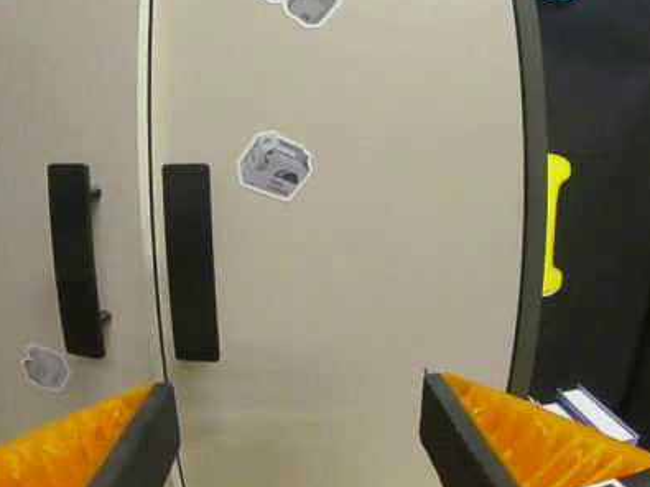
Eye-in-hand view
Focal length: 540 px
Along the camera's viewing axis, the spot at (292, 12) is 30 centimetres out.
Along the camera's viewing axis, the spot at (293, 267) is 33 centimetres out.
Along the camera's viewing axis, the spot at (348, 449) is 37 centimetres out.
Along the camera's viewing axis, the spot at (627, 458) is 9 centimetres out.
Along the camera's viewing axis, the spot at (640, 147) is 90 centimetres out.
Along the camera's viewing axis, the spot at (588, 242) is 94 centimetres out.
